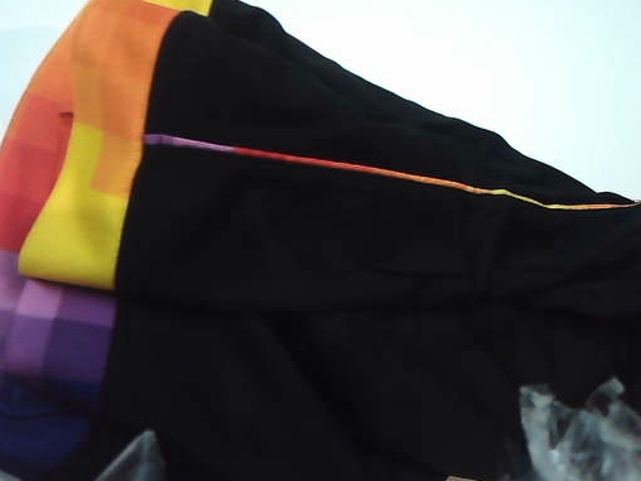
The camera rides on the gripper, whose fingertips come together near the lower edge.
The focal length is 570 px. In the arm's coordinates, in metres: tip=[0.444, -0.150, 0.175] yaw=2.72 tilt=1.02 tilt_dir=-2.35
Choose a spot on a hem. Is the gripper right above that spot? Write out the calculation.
Hem: pixel (62, 219)
Going straight down, the gripper lands at: (164, 470)
Gap right in the image ≈ -0.049 m
Gap up in the image ≈ 0.080 m
Image right, in the arm's axes = (cos(yaw), sin(yaw)) = (cos(2.72), sin(2.72)) = (-0.912, 0.409)
Image up, in the arm's axes = (-sin(yaw), cos(yaw)) = (-0.409, -0.912)
Move = gap right · image right + gap up · image up = -0.049 · (-0.912, 0.409) + 0.080 · (-0.409, -0.912) = (0.012, -0.093) m
New position = tip + move = (0.444, -0.150) + (0.012, -0.093) = (0.456, -0.243) m
Length of the move = √(0.012² + (-0.093)²) = 0.094 m
Lined up (within 0.02 m)? 0.094 ≥ 0.02, so no
